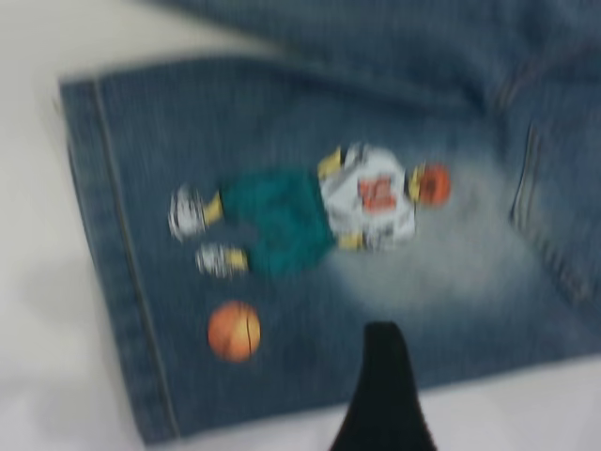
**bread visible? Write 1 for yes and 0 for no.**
0

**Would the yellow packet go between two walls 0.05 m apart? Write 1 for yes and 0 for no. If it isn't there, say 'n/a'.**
n/a

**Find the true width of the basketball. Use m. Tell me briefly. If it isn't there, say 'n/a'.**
Just about 0.023 m.

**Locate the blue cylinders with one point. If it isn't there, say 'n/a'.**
n/a

